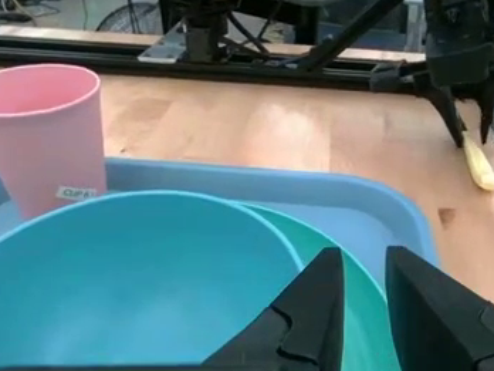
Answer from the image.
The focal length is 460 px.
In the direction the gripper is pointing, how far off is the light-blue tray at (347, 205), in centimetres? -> 25.7 cm
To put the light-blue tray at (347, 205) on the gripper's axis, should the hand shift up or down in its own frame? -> down
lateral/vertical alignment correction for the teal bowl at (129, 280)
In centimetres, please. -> left by 10.9 cm, then down by 7.5 cm
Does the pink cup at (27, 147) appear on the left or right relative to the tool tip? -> left
